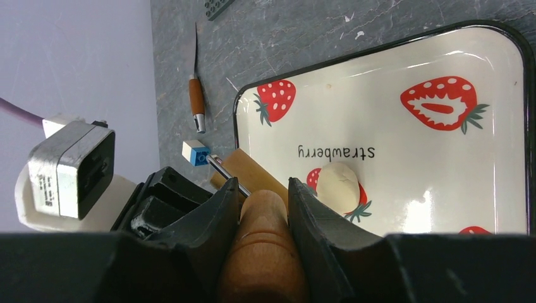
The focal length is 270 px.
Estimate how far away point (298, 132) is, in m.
0.36
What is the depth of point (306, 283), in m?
0.07
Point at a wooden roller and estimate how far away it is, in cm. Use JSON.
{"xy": [263, 274], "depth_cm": 7.4}
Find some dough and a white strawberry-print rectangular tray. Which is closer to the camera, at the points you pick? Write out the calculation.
Dough: at (337, 185), depth ~ 30.7 cm
White strawberry-print rectangular tray: at (410, 110), depth ~ 25.6 cm
Compare the depths: 25.6 < 30.7
Answer: white strawberry-print rectangular tray
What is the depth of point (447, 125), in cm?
23.5
